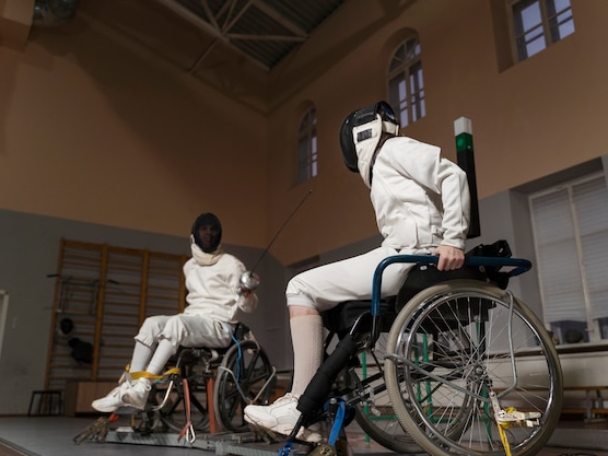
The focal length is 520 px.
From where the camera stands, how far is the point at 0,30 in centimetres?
672

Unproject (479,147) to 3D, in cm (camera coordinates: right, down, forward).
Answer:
(181, -83, 539)

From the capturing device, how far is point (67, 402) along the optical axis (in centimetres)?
602

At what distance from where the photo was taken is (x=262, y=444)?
7.43 ft

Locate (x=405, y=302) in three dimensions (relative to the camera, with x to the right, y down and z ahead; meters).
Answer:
(0.31, 0.23, 1.59)

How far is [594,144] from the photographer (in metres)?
4.40

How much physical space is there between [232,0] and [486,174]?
4749mm

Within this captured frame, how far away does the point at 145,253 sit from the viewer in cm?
738

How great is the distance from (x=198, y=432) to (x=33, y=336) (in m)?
4.53

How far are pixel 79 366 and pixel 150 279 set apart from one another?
1469mm

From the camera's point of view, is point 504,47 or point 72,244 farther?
point 72,244

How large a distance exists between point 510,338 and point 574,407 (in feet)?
10.7

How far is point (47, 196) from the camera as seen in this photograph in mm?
6848

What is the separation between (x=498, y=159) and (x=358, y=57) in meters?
3.03

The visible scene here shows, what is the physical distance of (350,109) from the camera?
7.34m

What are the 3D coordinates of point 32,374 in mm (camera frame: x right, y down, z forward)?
(-3249, 1752, 6247)

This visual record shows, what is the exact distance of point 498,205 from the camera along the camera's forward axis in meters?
5.08

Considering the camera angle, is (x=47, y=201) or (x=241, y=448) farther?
(x=47, y=201)

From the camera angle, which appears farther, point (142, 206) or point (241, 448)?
point (142, 206)

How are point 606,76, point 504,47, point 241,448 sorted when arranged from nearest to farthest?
point 241,448, point 606,76, point 504,47

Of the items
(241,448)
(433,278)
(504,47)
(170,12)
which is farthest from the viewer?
(170,12)

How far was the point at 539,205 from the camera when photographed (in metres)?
5.10

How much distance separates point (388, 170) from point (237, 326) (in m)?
1.44
